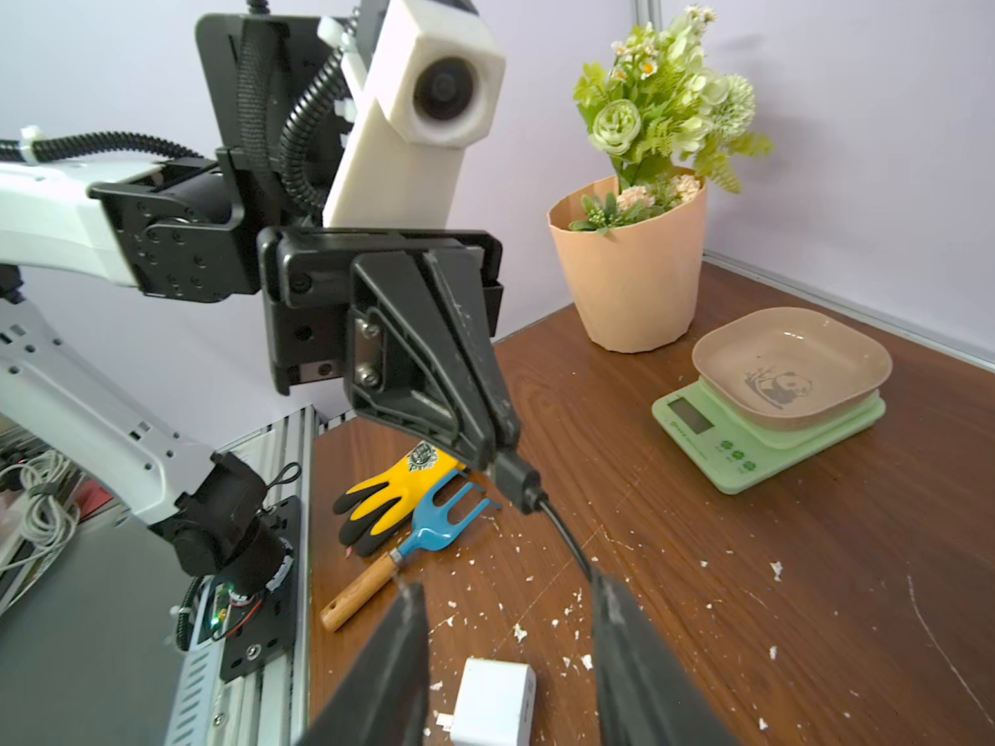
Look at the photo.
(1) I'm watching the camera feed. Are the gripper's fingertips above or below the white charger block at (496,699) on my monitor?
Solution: Above.
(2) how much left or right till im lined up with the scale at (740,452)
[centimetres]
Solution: 23.0 centimeters right.
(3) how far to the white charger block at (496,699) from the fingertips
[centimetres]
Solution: 28.5 centimeters.
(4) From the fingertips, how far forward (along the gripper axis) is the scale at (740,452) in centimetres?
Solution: 27.7 centimeters.
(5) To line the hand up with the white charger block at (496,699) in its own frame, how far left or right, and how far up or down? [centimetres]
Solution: 0.3 centimeters left, then 25.9 centimeters down.
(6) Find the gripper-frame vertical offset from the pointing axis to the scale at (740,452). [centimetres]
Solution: 17.0 centimeters down.
